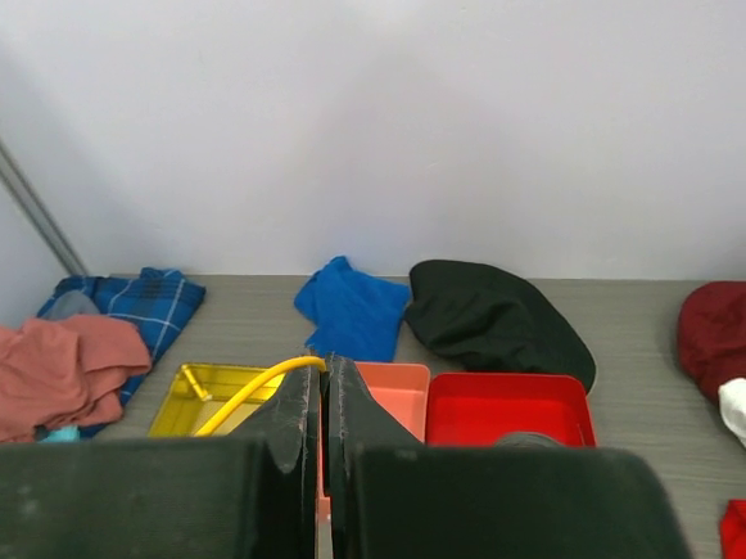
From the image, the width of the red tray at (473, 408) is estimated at 7.5 centimeters.
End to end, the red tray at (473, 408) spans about 19.2 centimeters.
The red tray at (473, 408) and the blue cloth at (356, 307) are 22.3 centimeters apart.
